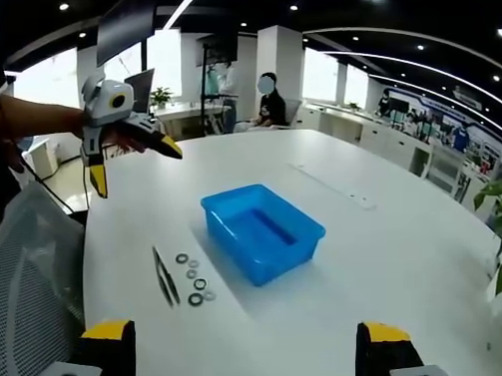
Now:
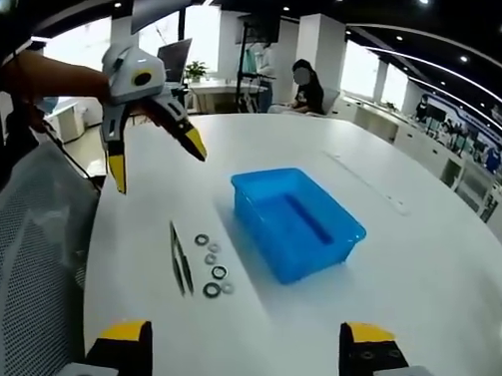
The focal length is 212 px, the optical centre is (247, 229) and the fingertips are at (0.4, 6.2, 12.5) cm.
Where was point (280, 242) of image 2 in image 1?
[250, 251]
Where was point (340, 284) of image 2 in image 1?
[310, 280]
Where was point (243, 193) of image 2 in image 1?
[212, 214]
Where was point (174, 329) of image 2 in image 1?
[162, 337]
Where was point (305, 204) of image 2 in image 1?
[271, 216]
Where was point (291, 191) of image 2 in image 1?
[258, 206]
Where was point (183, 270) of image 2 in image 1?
[168, 286]
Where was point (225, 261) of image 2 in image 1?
[204, 274]
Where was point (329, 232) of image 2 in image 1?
[294, 236]
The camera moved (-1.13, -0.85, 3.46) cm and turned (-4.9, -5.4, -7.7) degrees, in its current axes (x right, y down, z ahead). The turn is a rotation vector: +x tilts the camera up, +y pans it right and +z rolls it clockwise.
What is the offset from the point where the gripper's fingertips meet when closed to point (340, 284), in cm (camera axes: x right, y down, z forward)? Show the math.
In image 1: (310, 280)
Lens distortion: too large to triangulate
Estimated depth ≈ 23.6 cm
Right of the camera ≈ 11.4 cm
Down from the camera ≈ 6.7 cm
From the fingertips = (right, down, depth) - fingertips = (11.4, 6.7, 23.6) - (0.4, 6.2, 12.5) = (11.0, 0.5, 11.1) cm
Would closing now pinch that exact spot? no
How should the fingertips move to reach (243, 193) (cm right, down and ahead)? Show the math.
In image 1: (212, 214)
Lens distortion: small
Without the rotation = (212, 214) rotated by (4.9, 5.4, 7.7) degrees = (235, 193)
Disparity in x = 235 - 243 = -8 px, too small to triangulate
Estimated depth ≈ 27.1 cm
Right of the camera = (x - centre x) · depth / focal length = (243 - 247) · 27.1 / 212 = -0.5 cm
Down from the camera = (y - centre y) · depth / focal length = (193 - 229) · 27.1 / 212 = -4.6 cm
From the fingertips = (right, down, depth) - fingertips = (-0.5, -4.6, 27.1) - (0.4, 6.2, 12.5) = (-0.9, -10.8, 14.6) cm
Would closing now pinch that exact spot? no
